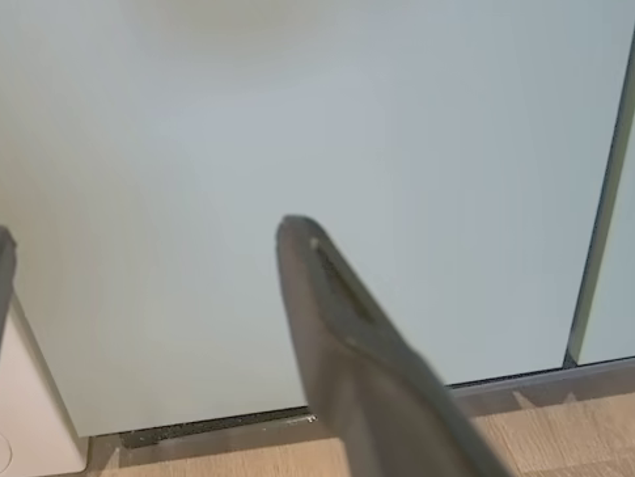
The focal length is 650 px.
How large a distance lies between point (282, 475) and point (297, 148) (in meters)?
0.342

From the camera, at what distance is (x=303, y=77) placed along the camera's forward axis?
1.237ft

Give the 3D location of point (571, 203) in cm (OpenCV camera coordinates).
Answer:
(16.8, -2.5, 49.0)

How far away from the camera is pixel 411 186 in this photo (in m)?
0.447

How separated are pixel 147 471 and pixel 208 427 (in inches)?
2.87

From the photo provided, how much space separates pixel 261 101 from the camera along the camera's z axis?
37.9 cm

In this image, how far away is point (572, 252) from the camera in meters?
0.521

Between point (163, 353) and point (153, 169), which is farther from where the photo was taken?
point (163, 353)

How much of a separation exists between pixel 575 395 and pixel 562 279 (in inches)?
7.63

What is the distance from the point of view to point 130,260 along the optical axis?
1.422ft

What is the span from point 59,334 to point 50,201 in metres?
0.126

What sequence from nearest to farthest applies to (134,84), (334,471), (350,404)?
(350,404), (134,84), (334,471)

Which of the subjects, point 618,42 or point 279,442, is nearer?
point 618,42

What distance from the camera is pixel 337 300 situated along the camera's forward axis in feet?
0.302

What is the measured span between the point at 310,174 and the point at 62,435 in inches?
12.98

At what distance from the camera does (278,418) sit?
0.637 meters

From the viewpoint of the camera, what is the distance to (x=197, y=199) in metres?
0.414

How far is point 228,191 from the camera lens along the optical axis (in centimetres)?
41.6

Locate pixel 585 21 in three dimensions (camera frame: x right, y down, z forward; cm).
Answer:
(15.2, -12.5, 40.1)

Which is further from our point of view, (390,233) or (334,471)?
(334,471)

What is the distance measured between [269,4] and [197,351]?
0.919 ft

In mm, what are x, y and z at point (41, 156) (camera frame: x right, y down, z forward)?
(-167, -48, 366)

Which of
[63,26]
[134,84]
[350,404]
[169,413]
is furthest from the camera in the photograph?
[169,413]
